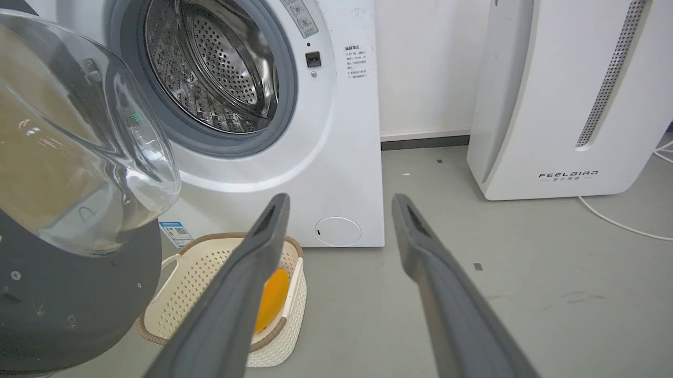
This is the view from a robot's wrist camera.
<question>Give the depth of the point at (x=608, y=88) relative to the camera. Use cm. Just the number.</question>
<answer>49.7</answer>
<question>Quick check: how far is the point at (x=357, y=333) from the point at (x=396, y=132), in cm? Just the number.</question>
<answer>71.0</answer>
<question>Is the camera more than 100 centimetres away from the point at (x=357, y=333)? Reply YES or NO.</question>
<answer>NO</answer>
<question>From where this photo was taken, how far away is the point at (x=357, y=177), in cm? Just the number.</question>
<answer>52.4</answer>
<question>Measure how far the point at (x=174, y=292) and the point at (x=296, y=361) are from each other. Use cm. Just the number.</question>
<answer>29.6</answer>
